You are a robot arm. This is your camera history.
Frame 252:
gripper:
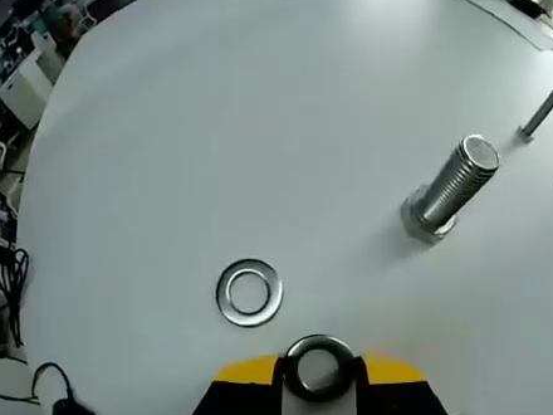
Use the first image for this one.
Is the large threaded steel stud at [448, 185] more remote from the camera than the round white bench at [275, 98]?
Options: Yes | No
No
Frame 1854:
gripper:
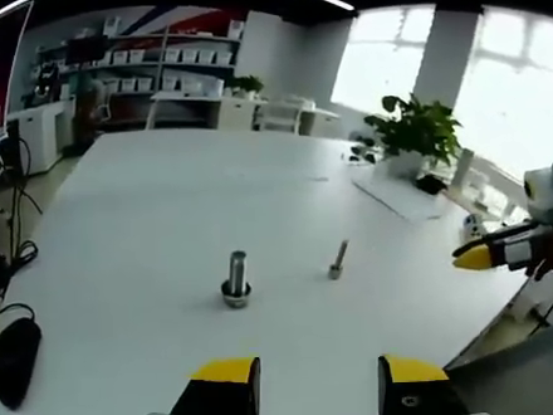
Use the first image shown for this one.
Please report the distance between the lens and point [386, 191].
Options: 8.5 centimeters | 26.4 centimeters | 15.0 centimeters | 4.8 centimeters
15.0 centimeters
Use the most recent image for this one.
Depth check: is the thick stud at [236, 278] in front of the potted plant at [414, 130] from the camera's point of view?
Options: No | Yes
Yes
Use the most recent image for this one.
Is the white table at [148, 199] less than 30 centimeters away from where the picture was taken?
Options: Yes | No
No
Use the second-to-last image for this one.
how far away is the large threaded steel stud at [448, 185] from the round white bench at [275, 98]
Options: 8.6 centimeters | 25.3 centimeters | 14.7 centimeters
14.7 centimeters
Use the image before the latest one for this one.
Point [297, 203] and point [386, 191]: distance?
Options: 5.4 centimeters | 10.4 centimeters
5.4 centimeters
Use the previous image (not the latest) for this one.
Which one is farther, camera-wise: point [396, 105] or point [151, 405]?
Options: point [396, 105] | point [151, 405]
point [396, 105]
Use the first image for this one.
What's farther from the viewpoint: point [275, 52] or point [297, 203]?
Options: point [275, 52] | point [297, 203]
point [275, 52]
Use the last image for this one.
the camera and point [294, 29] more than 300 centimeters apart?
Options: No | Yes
Yes
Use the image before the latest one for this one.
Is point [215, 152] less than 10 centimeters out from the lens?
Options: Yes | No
No
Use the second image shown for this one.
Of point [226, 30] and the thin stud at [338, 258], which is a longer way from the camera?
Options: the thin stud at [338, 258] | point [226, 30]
point [226, 30]
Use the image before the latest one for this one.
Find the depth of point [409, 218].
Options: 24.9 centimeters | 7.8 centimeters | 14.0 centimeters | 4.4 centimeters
14.0 centimeters
